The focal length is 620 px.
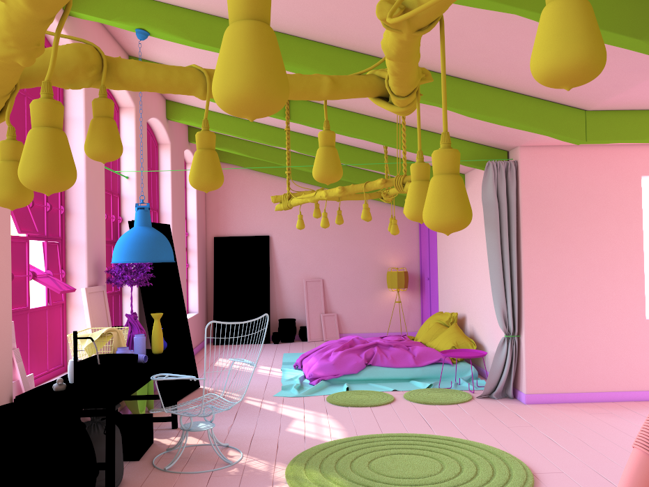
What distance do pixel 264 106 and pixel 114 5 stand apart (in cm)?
512

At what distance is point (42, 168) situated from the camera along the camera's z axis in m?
1.11

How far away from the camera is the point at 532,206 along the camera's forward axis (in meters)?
7.06

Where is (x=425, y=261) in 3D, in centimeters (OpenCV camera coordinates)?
(205, 36, 1256)

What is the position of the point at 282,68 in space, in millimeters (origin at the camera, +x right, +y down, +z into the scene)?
(-54, -225, 798)

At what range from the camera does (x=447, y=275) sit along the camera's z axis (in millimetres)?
10613

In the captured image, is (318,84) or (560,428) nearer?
(318,84)

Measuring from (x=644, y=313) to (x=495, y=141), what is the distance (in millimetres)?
2597

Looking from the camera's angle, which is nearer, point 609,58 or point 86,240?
point 609,58

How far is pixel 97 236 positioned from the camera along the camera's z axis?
601 centimetres

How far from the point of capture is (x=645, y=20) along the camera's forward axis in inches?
131

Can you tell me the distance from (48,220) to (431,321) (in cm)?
621

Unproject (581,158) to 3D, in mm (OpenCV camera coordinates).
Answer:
(2938, -977, 7100)

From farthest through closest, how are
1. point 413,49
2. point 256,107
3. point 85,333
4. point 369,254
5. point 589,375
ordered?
1. point 369,254
2. point 589,375
3. point 85,333
4. point 413,49
5. point 256,107

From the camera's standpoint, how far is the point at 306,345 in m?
12.1

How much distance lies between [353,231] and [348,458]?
8.23 m

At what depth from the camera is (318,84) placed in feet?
6.41

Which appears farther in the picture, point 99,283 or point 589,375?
point 589,375

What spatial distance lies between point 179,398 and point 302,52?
445 centimetres

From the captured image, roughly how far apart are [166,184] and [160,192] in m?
0.15

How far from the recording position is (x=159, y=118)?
28.8 ft

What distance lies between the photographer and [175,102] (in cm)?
927

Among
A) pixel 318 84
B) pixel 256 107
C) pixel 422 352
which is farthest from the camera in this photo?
pixel 422 352
